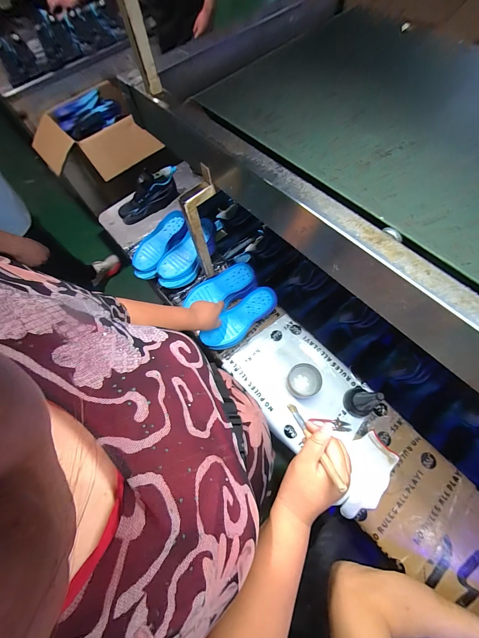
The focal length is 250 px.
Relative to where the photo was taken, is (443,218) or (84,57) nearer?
(443,218)

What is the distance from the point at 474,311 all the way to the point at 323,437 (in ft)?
0.764

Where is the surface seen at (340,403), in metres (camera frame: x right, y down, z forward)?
(0.261, 0.219, 0.658)

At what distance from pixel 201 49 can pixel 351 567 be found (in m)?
1.104

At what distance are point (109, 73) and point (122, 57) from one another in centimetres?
9.1

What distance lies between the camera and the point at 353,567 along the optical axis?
46.4 cm

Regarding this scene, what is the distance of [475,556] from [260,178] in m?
0.865

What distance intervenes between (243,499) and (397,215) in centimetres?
41.0

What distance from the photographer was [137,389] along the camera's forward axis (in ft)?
0.776

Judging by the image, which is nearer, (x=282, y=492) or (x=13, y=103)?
(x=282, y=492)

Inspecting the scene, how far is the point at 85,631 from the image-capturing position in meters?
0.143

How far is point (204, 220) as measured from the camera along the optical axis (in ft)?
2.697

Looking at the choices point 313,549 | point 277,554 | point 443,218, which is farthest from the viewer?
point 313,549

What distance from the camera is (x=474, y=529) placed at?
55.2 centimetres

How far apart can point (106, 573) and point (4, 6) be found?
244.3 centimetres

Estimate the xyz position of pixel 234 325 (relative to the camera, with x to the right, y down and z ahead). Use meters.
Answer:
(-0.013, 0.017, 0.710)

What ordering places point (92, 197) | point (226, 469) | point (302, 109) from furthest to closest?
1. point (92, 197)
2. point (302, 109)
3. point (226, 469)

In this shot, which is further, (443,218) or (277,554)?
(443,218)

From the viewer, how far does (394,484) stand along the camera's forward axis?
586mm

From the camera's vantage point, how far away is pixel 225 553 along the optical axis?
220mm

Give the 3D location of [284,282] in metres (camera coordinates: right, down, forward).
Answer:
(0.149, -0.122, 0.845)

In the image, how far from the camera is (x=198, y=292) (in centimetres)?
76.9

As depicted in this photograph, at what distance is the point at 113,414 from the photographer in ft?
0.697
